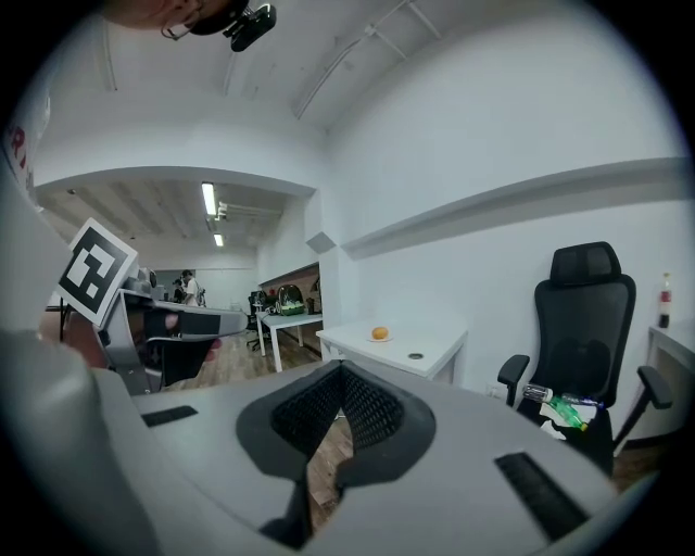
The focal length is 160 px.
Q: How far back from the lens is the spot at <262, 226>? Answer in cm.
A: Roughly 435.8 cm
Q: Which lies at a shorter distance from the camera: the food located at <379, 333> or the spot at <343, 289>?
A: The food located at <379, 333>
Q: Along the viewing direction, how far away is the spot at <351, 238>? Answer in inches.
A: Roughly 56.9 in
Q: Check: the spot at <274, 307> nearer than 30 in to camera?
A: No
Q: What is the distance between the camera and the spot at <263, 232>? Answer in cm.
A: Roughly 481.3 cm
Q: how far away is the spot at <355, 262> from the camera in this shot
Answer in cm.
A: Roughly 165.7 cm
